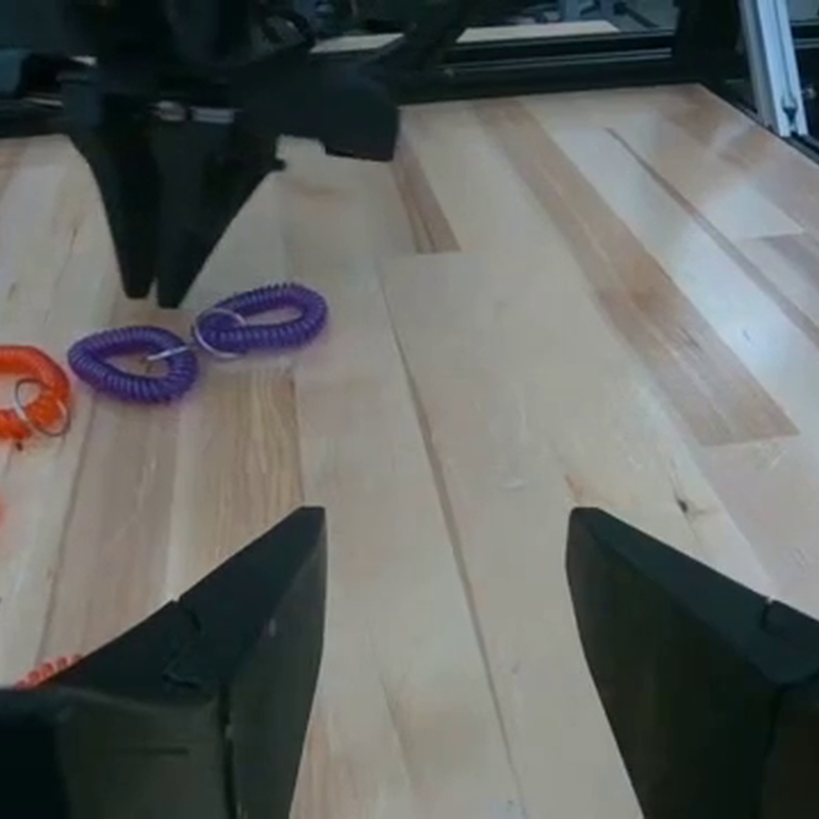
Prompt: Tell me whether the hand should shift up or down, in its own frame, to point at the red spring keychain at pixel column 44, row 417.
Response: down

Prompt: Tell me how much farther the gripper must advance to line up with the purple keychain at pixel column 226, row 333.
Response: 0.206 m

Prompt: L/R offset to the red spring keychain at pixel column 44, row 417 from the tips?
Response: left 0.138 m

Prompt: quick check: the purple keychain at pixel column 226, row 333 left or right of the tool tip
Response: left

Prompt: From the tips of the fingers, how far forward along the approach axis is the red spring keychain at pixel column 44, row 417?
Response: 0.162 m

